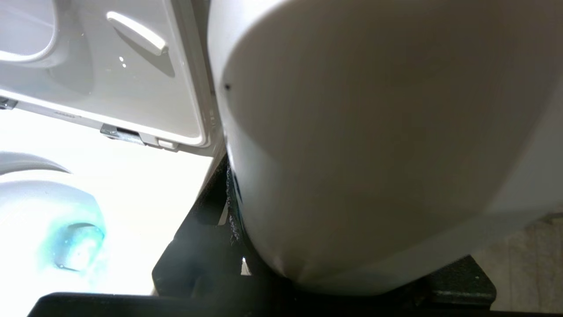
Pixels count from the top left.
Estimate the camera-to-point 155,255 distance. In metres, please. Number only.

0.325

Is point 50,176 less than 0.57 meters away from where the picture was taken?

Yes.

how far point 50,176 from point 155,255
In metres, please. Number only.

0.211

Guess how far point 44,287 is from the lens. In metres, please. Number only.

0.450

